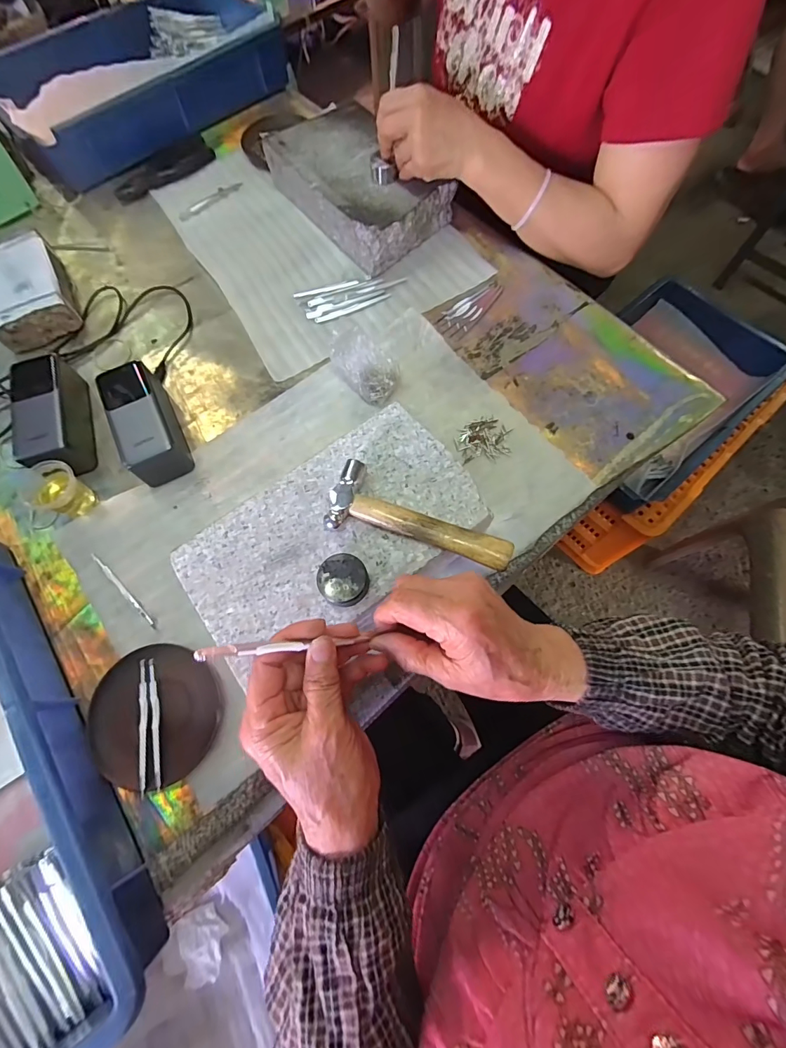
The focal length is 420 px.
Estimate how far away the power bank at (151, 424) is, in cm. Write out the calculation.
Edges: (121, 365), (166, 483)
Actual span across the line of sight ~ 13.6 cm
Span in pixels = sqrt((166 - 121)**2 + (483 - 365)**2) = 126 px
Distance = focal length * actual span / span in pixels = 420 * 13.6 / 126 = 45.3 cm
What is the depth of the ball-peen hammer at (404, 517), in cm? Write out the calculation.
Edges: (338, 479), (506, 569)
Actual span across the line of sight ~ 15.5 cm
Span in pixels = sqrt((506 - 338)**2 + (569 - 479)**2) = 191 px
Distance = focal length * actual span / span in pixels = 420 * 15.5 / 191 = 34.1 cm
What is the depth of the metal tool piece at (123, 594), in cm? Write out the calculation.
Edges: (91, 554), (158, 628)
Actual span across the line of sight ~ 9.6 cm
Span in pixels = sqrt((158 - 91)**2 + (628 - 554)**2) = 100 px
Distance = focal length * actual span / span in pixels = 420 * 9.6 / 100 = 40.3 cm
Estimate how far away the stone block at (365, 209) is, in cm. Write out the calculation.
Edges: (298, 123), (422, 242)
Actual span across the line of sight ~ 23.2 cm
Span in pixels = sqrt((422 - 298)**2 + (242 - 123)**2) = 172 px
Distance = focal length * actual span / span in pixels = 420 * 23.2 / 172 = 56.7 cm
